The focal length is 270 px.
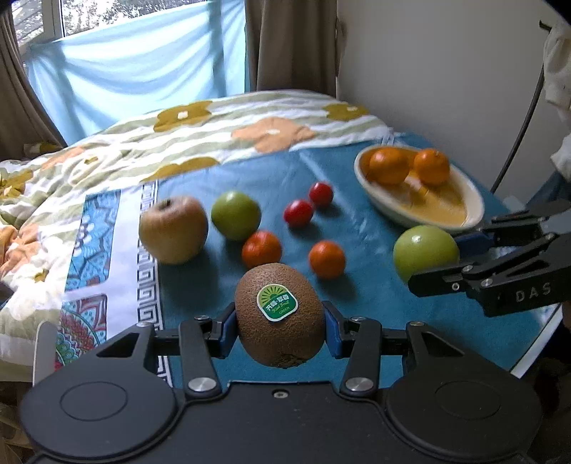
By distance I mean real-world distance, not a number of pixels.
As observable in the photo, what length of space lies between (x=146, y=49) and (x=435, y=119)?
1502 mm

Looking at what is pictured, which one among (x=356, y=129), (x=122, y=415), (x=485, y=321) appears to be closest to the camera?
(x=122, y=415)

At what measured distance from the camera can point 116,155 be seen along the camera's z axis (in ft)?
2.725

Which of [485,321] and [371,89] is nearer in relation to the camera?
[485,321]

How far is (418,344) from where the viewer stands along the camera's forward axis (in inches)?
3.11

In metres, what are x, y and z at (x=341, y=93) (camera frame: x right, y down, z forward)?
(0.361, -0.928, 1.375)

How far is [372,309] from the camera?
9.23 inches

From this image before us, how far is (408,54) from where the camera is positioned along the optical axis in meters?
0.828

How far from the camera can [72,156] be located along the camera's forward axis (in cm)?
80.6

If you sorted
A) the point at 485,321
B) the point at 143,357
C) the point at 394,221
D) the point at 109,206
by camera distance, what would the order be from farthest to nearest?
the point at 109,206
the point at 394,221
the point at 485,321
the point at 143,357

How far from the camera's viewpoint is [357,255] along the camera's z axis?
279 mm

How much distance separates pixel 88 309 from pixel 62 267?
0.430 metres

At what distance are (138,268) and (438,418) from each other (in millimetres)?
296

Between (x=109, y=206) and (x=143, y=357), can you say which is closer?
(x=143, y=357)

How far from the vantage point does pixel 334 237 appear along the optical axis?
297 millimetres

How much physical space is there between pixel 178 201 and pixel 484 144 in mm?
1013

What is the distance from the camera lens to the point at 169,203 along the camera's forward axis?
0.822 ft

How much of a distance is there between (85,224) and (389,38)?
1.338 m

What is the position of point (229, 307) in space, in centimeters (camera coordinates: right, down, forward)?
(-2.7, 3.1, 13.4)

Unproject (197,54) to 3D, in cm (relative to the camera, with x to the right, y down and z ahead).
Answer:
(-47.8, -111.0, 117.8)

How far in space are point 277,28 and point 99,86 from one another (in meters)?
1.046

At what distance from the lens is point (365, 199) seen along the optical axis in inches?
13.39

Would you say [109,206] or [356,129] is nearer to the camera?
[109,206]
